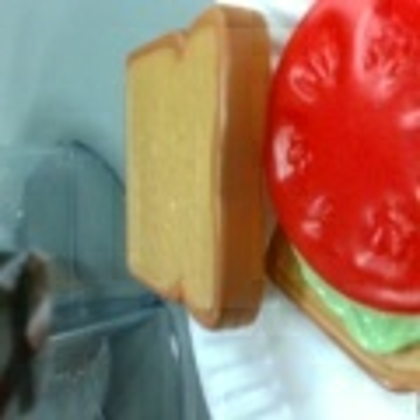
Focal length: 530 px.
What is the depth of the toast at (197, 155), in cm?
13.6
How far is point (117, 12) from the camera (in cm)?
25.7
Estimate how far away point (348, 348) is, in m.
0.13
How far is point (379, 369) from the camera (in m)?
0.12
